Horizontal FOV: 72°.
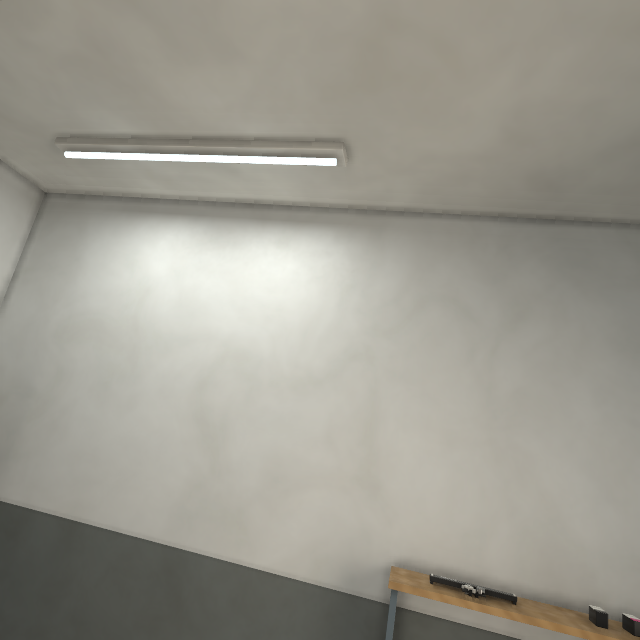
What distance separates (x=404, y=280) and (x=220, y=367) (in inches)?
33.76

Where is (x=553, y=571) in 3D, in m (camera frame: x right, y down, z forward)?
(0.757, 0.815, 1.412)

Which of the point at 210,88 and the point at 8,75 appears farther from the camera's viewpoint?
the point at 8,75

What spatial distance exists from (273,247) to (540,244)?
1119 mm

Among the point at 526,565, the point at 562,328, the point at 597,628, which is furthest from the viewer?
the point at 562,328

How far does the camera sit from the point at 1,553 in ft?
5.868

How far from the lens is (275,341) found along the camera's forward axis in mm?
1840

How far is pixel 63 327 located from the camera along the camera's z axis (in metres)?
2.072

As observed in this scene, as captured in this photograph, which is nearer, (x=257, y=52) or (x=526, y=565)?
(x=257, y=52)

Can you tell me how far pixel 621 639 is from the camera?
3.825 feet

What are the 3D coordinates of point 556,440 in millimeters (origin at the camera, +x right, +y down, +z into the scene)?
(827, 421, 1523)

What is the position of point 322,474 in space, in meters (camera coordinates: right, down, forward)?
(0.009, 0.582, 1.642)

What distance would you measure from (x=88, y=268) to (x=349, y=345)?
1365 millimetres

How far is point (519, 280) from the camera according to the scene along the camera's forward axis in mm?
1717

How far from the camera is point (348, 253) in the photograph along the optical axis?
1897mm

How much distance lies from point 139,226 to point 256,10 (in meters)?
1.320

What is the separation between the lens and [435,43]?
111.8 cm

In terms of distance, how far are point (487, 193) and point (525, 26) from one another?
2.278ft

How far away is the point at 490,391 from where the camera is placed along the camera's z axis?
1.614 m

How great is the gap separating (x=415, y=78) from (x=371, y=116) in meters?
0.201

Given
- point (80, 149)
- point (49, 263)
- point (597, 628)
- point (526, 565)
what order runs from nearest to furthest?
point (597, 628) < point (526, 565) < point (80, 149) < point (49, 263)

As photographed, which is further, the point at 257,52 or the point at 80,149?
the point at 80,149

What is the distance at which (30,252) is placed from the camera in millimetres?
2253
